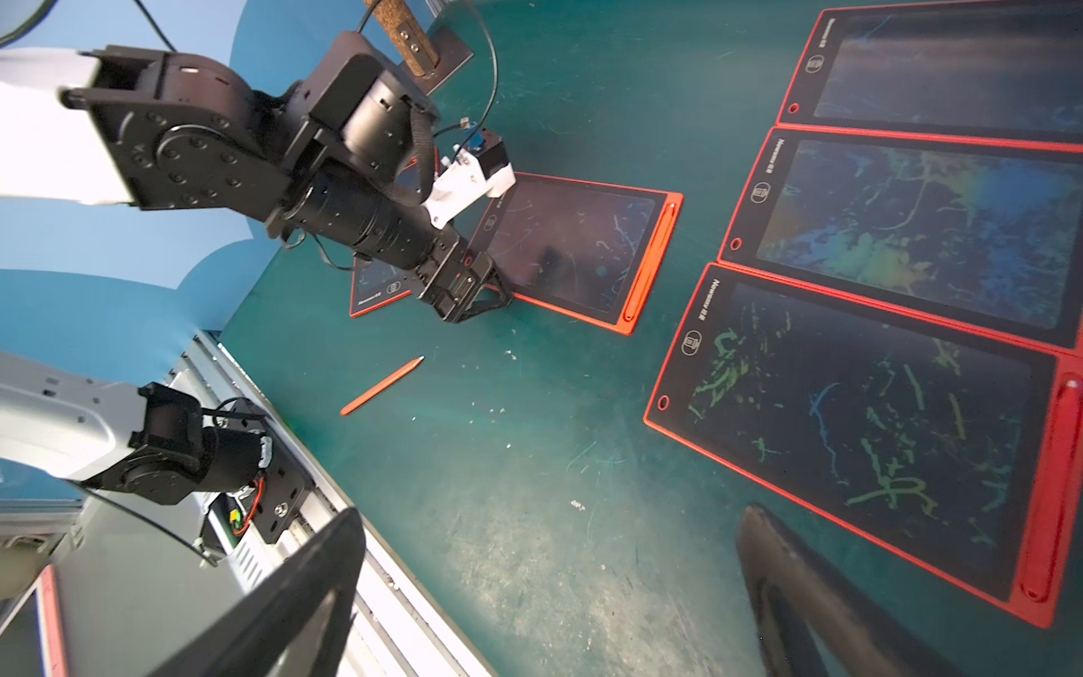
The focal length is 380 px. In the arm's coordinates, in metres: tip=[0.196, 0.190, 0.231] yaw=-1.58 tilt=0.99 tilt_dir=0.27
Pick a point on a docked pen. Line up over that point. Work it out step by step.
Docked pen: pixel (651, 257)
Where the gripper would land: (666, 534)
Gap right in the picture ≈ 0.017 m, ignoring height (the point only appears left of the landing spot because of the viewpoint)
Gap up in the picture ≈ 0.221 m
Picture right, in the arm's axes = (cos(yaw), sin(yaw)) = (cos(-1.58), sin(-1.58)) = (-0.009, -1.000)
Picture up, in the arm's axes = (-sin(yaw), cos(yaw)) = (1.000, -0.009)
Move = gap right × picture right + gap up × picture up = 0.017 × (-0.009, -1.000) + 0.221 × (1.000, -0.009) = (0.221, -0.019) m
New position = tip + move = (0.196, 0.190) + (0.221, -0.019) = (0.417, 0.171) m
Distance to move = √(0.221² + (-0.019)²) = 0.222 m
Lined up before the move (within 0.02 m)? 0.222 ≥ 0.02, so no
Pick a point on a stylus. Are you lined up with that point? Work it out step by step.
Stylus: pixel (383, 387)
Where the gripper would land: (666, 534)
Gap right in the picture ≈ -0.294 m
Gap up in the picture ≈ 0.136 m
Picture right, in the arm's axes = (cos(yaw), sin(yaw)) = (cos(-1.58), sin(-1.58)) = (-0.009, -1.000)
Picture up, in the arm's axes = (-sin(yaw), cos(yaw)) = (1.000, -0.009)
Move = gap right × picture right + gap up × picture up = -0.294 × (-0.009, -1.000) + 0.136 × (1.000, -0.009) = (0.139, 0.293) m
New position = tip + move = (0.196, 0.190) + (0.139, 0.293) = (0.335, 0.483) m
Distance to move = √(0.139² + 0.293²) = 0.324 m
Lined up (within 0.02 m)? 0.324 ≥ 0.02, so no
